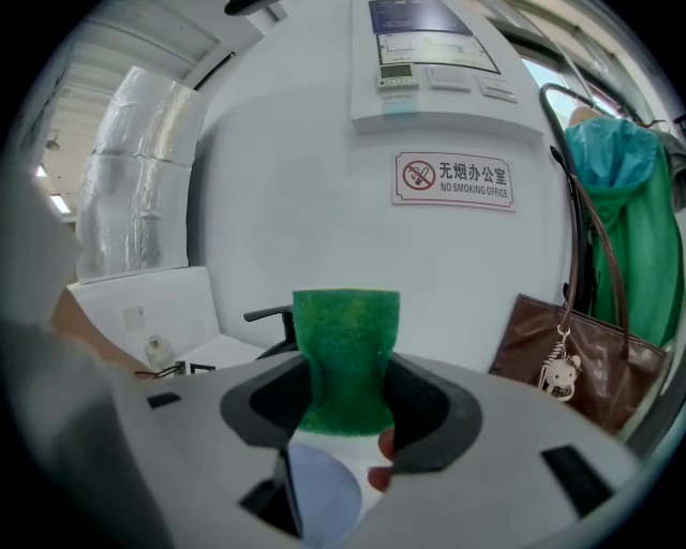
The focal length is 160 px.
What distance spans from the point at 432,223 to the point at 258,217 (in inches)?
16.70

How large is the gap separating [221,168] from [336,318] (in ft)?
2.25

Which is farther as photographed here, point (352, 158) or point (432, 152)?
point (352, 158)

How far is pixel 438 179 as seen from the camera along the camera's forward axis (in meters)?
0.27

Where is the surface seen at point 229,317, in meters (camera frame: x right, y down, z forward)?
(-0.398, 0.153, 0.470)

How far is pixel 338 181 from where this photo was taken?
32.8cm

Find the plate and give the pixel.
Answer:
(323, 494)

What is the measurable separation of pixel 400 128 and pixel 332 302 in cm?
38.9

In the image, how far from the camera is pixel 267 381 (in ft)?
0.20

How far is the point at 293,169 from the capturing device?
1.166 ft

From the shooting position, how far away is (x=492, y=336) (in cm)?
26.1

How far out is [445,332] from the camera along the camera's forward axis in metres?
0.29

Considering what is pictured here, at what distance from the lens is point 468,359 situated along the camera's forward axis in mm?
279

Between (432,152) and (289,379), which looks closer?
(289,379)

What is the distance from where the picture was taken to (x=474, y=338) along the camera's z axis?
10.79 inches

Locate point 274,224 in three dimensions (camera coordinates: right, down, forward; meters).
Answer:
(-0.184, -0.124, 0.383)

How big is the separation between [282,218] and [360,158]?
0.760ft

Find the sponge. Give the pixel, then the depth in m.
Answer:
[345, 355], 0.094 m

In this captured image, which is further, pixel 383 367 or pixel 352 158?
pixel 352 158
